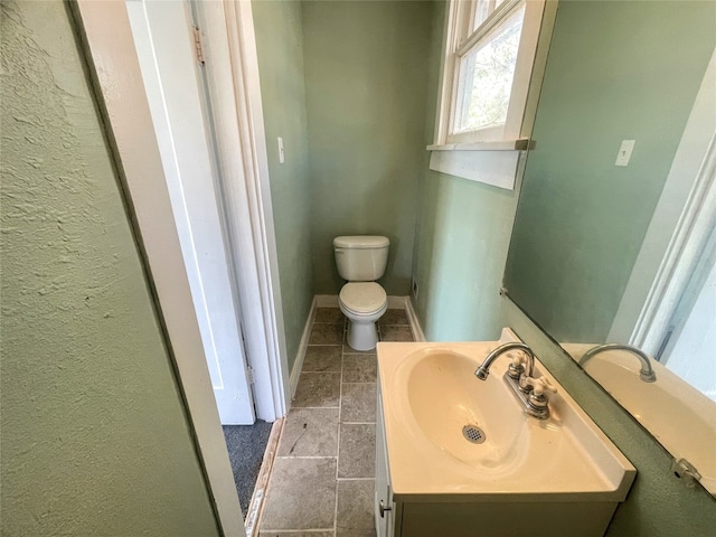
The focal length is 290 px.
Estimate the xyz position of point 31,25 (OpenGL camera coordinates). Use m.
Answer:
(-0.34, 0.26, -0.31)

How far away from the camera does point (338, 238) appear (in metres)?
2.30

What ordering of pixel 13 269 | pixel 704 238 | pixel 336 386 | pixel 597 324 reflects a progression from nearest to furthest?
pixel 13 269 → pixel 704 238 → pixel 597 324 → pixel 336 386

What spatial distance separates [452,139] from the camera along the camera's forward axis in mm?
1628

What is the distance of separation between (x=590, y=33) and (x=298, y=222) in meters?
1.56

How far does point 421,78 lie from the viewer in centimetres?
207

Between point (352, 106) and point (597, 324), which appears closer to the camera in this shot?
point (597, 324)

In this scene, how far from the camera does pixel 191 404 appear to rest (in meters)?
0.60

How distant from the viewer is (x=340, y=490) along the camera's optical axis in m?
1.26

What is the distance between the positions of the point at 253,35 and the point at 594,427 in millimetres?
1495

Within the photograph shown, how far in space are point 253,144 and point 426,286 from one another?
54.6 inches

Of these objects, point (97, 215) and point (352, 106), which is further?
point (352, 106)

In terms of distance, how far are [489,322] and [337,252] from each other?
144cm

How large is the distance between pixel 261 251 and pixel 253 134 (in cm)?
45

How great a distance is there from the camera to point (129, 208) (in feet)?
1.45

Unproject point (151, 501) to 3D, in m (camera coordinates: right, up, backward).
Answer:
(-0.34, -0.39, -0.49)

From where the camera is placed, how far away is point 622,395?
0.54 metres

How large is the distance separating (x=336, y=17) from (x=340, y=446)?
103 inches

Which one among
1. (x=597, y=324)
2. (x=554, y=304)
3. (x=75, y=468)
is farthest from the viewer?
(x=554, y=304)

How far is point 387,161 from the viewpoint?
226 centimetres

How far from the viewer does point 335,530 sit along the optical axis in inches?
44.3

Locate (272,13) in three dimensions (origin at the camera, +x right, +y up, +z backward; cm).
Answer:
(-38, 113, -130)

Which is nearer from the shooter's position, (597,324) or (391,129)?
(597,324)
